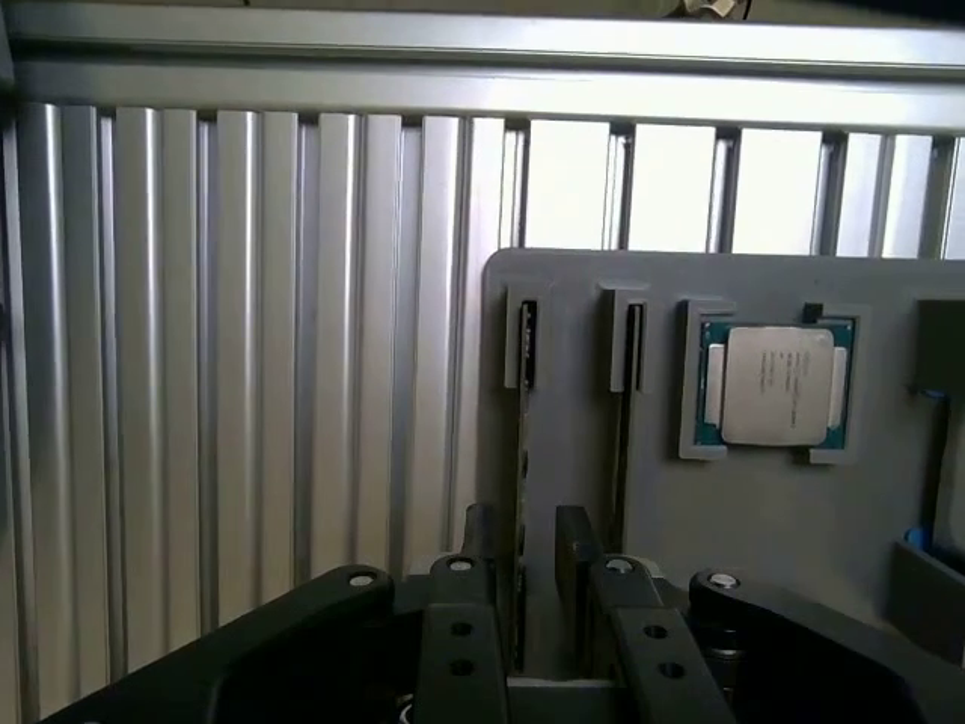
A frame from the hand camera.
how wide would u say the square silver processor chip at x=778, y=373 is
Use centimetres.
Around 3.7 centimetres.
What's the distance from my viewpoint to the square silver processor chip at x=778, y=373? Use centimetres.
Around 20.9 centimetres.
